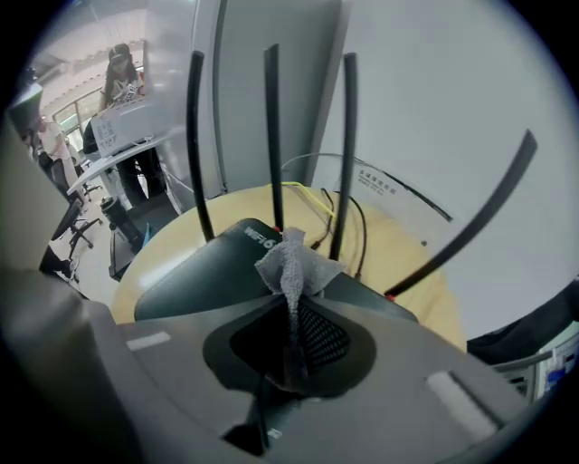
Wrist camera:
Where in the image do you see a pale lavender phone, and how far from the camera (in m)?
Not found
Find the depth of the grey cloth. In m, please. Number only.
0.105
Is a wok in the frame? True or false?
False
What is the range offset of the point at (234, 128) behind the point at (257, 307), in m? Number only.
0.175
